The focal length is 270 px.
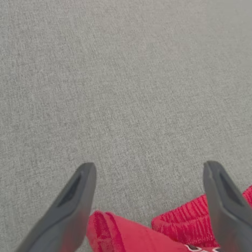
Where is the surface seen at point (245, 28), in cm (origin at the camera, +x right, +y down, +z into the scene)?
(16.3, -13.4, 34.9)

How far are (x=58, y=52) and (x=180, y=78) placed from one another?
4.76 inches

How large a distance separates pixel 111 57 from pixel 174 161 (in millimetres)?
118

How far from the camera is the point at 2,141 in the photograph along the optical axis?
20.6 cm

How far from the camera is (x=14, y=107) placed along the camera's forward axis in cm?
22.0

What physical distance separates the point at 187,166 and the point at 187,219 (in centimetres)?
5.8

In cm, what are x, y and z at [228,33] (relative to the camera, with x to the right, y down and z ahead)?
(13.1, -11.8, 33.0)

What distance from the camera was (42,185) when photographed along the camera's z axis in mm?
193

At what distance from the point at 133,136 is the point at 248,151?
0.107m

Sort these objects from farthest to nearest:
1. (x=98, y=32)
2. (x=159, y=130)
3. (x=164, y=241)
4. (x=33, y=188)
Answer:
(x=98, y=32)
(x=159, y=130)
(x=33, y=188)
(x=164, y=241)

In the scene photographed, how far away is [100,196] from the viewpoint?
192mm

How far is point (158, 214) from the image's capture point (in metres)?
0.192

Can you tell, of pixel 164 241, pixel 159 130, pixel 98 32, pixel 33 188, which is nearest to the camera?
pixel 164 241

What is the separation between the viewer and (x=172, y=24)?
0.311m

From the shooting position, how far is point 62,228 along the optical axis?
0.245ft

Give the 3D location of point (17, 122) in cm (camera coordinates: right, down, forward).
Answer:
(-8.4, -0.2, 21.4)

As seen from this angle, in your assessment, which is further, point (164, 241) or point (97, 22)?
point (97, 22)

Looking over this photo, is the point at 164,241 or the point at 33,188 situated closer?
the point at 164,241

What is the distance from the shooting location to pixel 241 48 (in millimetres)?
320

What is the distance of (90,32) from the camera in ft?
0.902

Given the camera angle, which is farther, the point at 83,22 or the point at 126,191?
the point at 83,22

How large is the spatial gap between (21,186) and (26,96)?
75 mm
